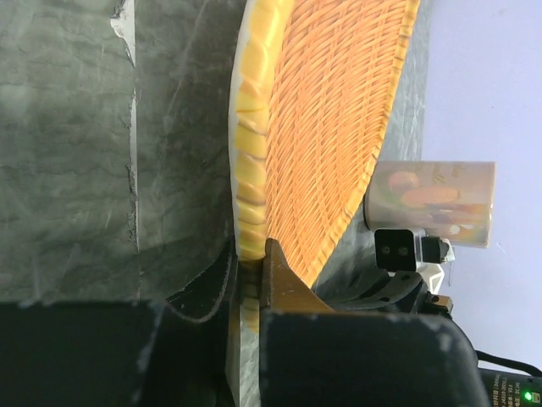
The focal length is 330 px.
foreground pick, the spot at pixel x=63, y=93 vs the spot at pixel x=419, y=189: The spot at pixel x=63, y=93
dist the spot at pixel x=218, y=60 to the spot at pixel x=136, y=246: 9.5 cm
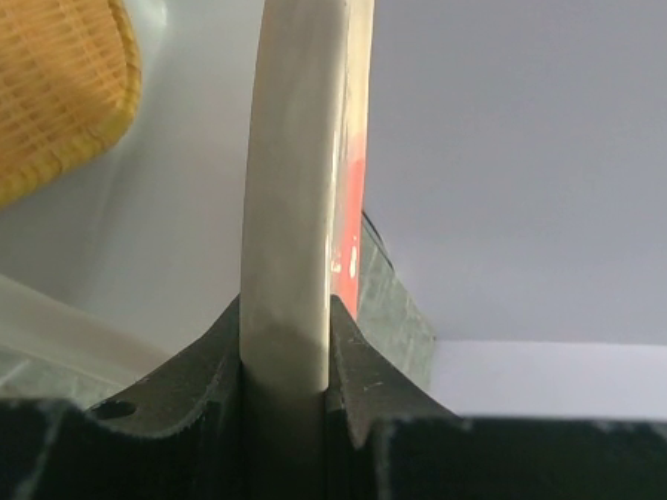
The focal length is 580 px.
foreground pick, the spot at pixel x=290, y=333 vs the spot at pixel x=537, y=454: The spot at pixel x=537, y=454
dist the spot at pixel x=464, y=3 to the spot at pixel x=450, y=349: 74.7 cm
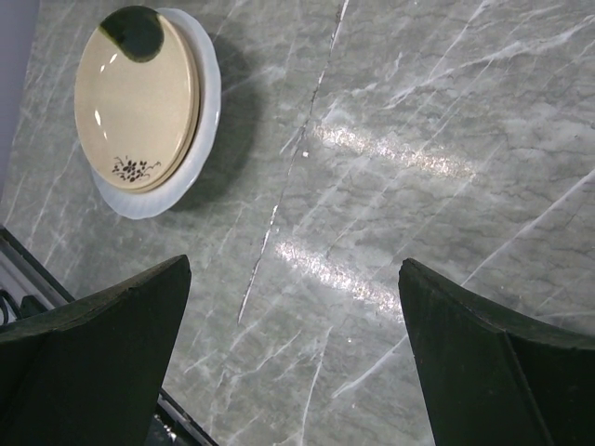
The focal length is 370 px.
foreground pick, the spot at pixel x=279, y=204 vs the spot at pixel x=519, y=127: The spot at pixel x=519, y=127
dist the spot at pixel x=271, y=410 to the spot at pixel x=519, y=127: 25.9 cm
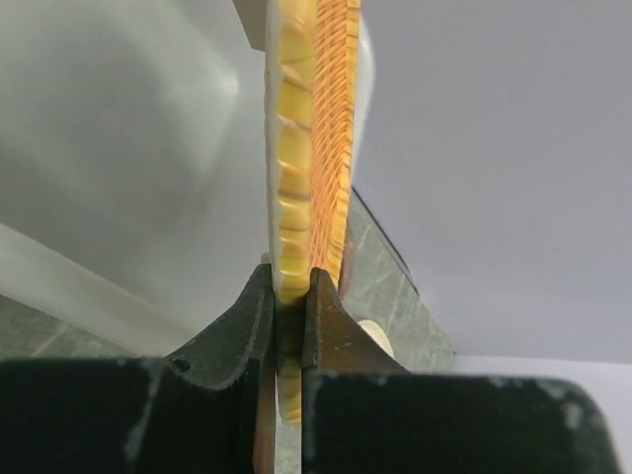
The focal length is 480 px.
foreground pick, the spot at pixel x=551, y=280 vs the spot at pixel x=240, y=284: The spot at pixel x=240, y=284
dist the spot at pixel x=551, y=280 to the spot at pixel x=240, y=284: 57.6 cm
